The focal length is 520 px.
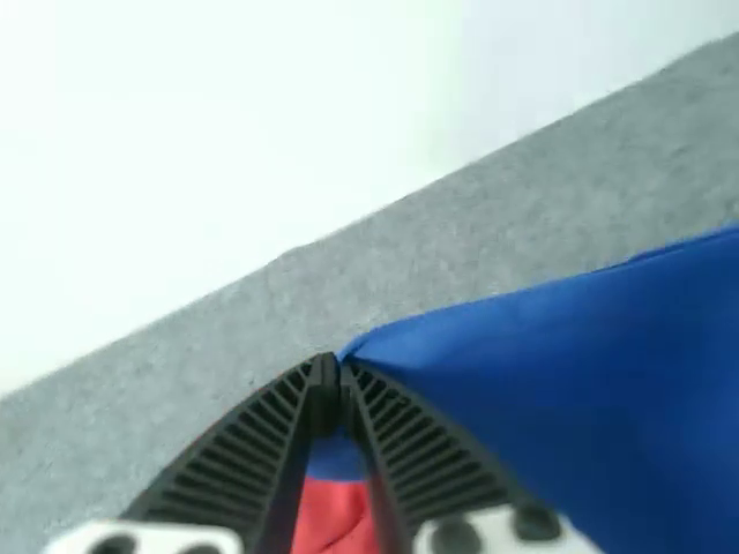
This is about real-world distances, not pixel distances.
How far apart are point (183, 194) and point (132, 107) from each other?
8.7cm

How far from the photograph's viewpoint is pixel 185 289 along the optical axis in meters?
0.549

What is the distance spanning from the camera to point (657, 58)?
0.475m

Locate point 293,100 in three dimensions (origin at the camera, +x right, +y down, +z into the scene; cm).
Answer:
(-6.1, -14.6, 43.2)

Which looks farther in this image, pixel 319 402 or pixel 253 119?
pixel 253 119

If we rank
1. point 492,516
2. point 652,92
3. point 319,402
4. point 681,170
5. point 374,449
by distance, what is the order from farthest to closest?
1. point 652,92
2. point 681,170
3. point 319,402
4. point 374,449
5. point 492,516

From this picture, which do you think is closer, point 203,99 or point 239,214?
point 203,99

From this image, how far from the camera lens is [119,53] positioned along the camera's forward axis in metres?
0.374

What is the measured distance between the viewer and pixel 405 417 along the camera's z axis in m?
0.105

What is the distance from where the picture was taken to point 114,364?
549mm

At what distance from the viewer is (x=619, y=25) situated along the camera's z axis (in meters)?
0.451

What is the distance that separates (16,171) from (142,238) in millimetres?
113

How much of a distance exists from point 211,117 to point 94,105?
3.36 inches

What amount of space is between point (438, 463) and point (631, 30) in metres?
0.492

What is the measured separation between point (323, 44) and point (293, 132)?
0.077 m

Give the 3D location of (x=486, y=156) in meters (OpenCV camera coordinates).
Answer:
(0.114, -0.117, 0.503)

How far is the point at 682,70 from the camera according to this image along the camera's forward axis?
466 millimetres

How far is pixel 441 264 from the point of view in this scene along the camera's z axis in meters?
0.452

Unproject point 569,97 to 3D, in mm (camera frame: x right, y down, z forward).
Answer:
(186, -167, 484)

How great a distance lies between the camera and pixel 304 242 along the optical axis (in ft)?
1.767

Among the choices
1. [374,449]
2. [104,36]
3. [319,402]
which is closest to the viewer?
[374,449]

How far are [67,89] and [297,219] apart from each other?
21.6 centimetres

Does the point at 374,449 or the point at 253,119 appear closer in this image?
the point at 374,449
